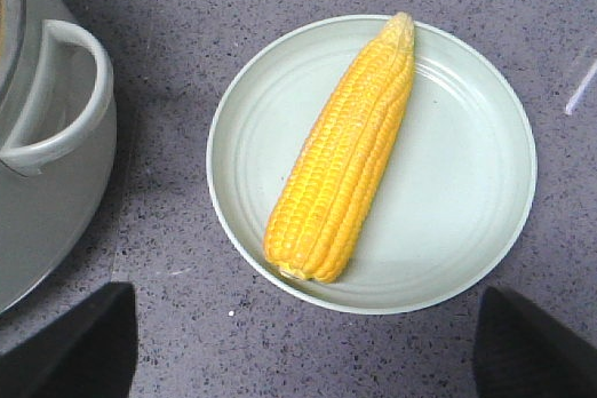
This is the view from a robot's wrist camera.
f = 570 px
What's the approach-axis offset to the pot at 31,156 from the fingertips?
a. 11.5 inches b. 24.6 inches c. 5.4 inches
c

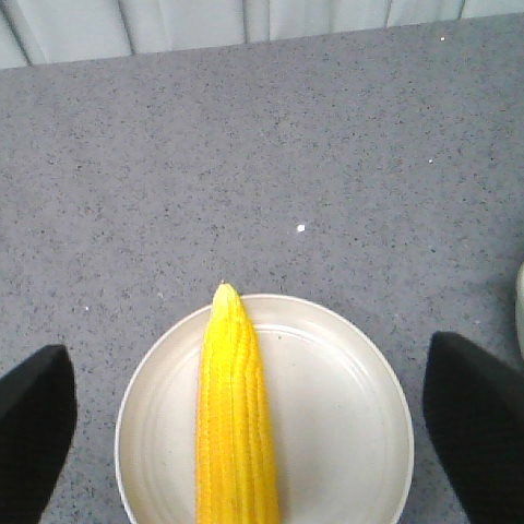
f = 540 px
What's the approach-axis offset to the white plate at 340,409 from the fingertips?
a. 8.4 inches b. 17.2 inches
a

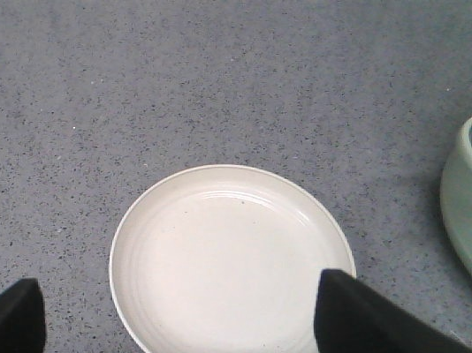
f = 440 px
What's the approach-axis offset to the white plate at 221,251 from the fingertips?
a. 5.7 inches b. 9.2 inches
b

